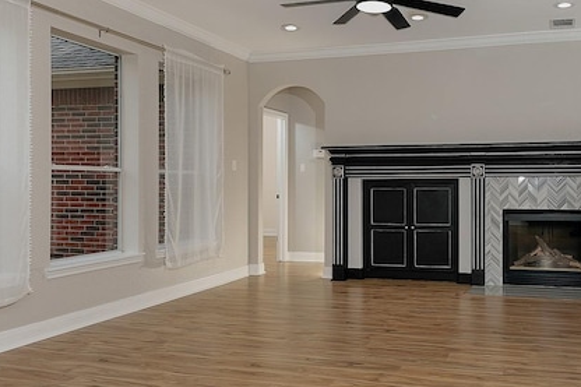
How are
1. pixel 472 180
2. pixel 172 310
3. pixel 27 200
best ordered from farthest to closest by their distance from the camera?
pixel 472 180
pixel 172 310
pixel 27 200

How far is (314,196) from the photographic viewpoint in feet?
27.8

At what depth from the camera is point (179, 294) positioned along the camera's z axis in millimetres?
5923

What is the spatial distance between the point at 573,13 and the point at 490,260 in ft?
8.33

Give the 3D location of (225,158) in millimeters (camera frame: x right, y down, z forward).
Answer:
(-700, -382, 6719)

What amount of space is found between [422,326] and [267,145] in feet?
25.5

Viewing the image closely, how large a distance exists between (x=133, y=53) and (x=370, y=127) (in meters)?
2.75

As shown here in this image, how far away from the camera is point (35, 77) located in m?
4.29

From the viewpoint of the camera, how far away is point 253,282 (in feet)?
21.9

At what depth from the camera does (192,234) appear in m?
5.89

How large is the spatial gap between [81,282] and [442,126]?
13.0 ft

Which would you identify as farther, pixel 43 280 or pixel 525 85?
pixel 525 85

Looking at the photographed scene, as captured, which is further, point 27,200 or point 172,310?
point 172,310

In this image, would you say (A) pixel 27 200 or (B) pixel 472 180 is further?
(B) pixel 472 180

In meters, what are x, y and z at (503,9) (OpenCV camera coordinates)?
(1.89, -1.63, 5.24)

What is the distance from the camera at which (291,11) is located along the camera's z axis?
547 cm

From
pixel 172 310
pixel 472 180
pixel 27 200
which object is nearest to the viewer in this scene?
pixel 27 200

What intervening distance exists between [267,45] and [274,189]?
18.3 feet

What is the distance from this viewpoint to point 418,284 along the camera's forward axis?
21.1 feet

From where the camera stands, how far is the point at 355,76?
688 centimetres

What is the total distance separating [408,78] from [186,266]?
3.11 meters

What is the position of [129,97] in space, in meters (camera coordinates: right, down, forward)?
(-1.39, -0.84, 5.41)

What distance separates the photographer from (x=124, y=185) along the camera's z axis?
5.37 metres
